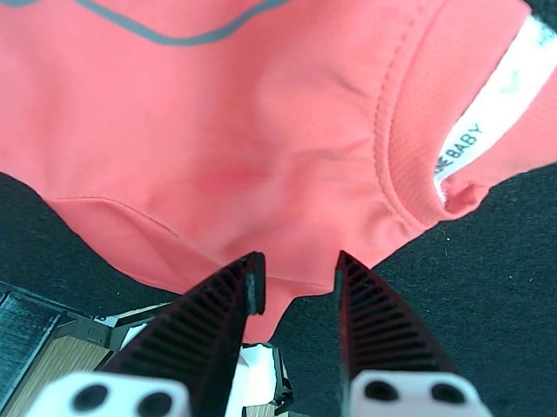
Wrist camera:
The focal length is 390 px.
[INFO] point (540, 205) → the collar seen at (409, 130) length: 3.5 inches
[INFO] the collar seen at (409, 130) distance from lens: 4.3 inches
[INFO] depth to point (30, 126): 5.9 inches
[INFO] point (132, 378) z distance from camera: 3.1 inches
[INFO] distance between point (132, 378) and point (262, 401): 9.2 inches
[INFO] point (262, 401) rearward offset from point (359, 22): 7.5 inches
